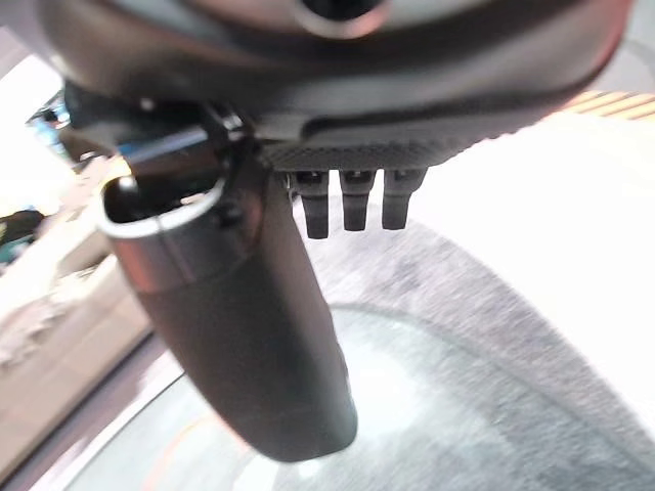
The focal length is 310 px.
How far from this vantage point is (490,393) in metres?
0.135

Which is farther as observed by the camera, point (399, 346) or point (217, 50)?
point (399, 346)

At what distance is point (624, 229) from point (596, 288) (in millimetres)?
39

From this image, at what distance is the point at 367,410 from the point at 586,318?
0.354ft

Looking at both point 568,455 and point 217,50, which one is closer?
point 217,50

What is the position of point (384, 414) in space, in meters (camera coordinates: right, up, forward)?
(0.028, -0.078, 0.151)

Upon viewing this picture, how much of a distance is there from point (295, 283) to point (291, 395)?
0.087 ft

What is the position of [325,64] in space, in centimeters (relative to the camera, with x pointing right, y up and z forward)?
(0.0, 2.6, 4.1)

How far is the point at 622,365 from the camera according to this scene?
0.386 feet

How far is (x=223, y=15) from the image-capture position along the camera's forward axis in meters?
0.037

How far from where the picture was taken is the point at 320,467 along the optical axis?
0.484 ft

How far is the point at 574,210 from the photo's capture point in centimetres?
17.1

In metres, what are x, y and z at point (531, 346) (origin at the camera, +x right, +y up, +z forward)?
(0.092, -0.040, 0.139)

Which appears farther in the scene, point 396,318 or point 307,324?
point 396,318

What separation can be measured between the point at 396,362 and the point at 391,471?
0.049 m

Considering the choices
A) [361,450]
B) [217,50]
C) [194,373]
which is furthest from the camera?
[361,450]

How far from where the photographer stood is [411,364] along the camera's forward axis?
161mm

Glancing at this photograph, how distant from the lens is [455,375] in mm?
147

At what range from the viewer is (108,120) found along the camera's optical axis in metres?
0.047

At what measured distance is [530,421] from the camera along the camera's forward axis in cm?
12.2

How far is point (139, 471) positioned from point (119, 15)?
251 millimetres

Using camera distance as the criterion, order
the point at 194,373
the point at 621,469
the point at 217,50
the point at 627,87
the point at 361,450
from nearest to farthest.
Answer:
the point at 217,50, the point at 194,373, the point at 621,469, the point at 361,450, the point at 627,87

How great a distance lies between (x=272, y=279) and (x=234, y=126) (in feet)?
0.086
